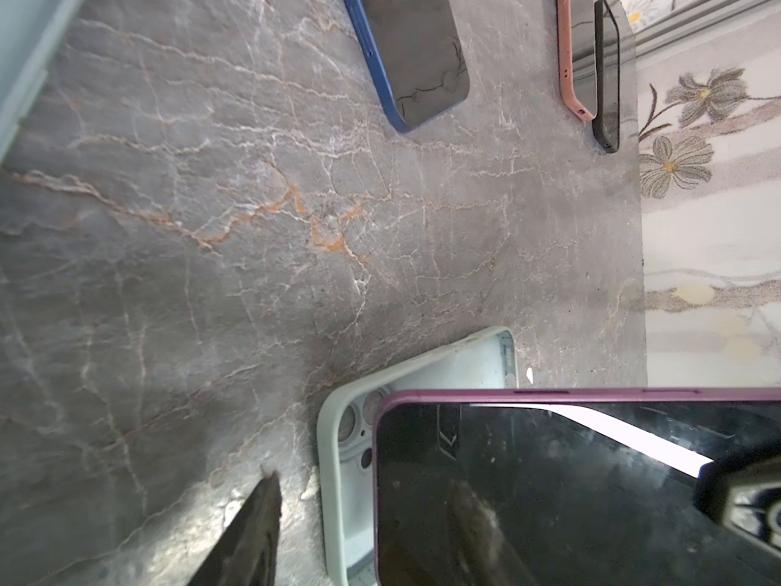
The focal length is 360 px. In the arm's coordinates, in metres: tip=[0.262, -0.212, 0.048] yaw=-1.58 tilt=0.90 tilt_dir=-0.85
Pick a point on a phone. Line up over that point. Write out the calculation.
Phone: pixel (560, 501)
Spot straight below the gripper: (279, 455)
Offset right in the picture ~ 0.058 m
Offset up in the picture ~ -0.010 m
Picture right, in the arm's axes = (cos(yaw), sin(yaw)) = (cos(-1.58), sin(-1.58)) = (-0.009, -1.000)
Picture up, in the arm's axes = (-sin(yaw), cos(yaw)) = (1.000, -0.009)
Move = offset right * picture right + offset up * picture up = 0.058 * (-0.009, -1.000) + (-0.010) * (1.000, -0.009) = (-0.011, -0.058) m
New position = tip + move = (0.262, -0.212) + (-0.011, -0.058) = (0.251, -0.270) m
Distance to move = sqrt((-0.011)**2 + (-0.058)**2) = 0.059 m
Lined up to begin with (within 0.02 m)? 0.059 >= 0.02, so no
